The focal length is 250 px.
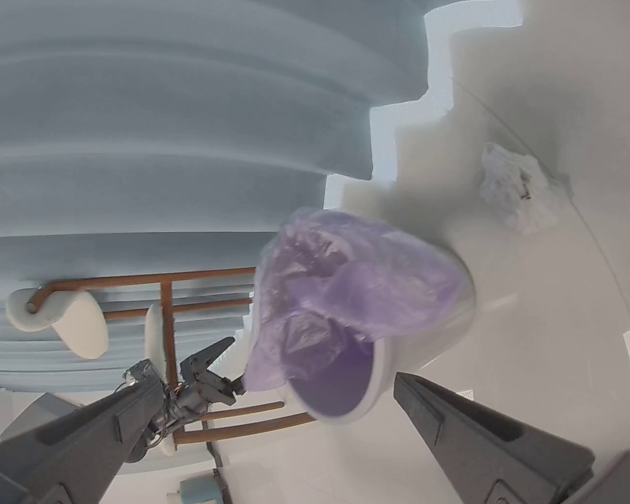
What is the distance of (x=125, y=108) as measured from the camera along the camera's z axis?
23.6 cm

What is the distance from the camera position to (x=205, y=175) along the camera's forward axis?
432mm

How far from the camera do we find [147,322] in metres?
0.51

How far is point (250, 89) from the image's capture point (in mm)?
319

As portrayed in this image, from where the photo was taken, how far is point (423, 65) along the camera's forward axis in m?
0.33

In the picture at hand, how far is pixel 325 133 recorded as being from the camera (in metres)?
0.40

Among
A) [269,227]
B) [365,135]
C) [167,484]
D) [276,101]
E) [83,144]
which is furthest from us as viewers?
[167,484]

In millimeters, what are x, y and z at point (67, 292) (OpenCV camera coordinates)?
(-579, 93, 421)

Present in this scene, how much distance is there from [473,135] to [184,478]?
427.5 cm

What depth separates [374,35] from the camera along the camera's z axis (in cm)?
26.1

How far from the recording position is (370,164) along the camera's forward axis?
0.47 m

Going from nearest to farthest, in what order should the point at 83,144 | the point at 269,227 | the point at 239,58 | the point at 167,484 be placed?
the point at 83,144 → the point at 239,58 → the point at 269,227 → the point at 167,484

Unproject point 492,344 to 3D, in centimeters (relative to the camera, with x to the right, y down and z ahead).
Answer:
(25.4, 12.6, 30.8)

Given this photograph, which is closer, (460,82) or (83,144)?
(83,144)

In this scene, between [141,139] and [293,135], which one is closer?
[141,139]

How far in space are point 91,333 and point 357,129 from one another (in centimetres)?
95.7

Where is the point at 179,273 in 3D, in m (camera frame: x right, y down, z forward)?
(-0.335, 0.052, 0.569)

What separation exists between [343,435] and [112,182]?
29.95 inches

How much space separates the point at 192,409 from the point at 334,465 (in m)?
0.47

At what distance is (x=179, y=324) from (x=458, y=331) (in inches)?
38.32

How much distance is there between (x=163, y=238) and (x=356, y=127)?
467 mm

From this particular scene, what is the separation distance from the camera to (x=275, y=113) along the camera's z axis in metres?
0.35

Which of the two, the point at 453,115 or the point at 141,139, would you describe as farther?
the point at 453,115
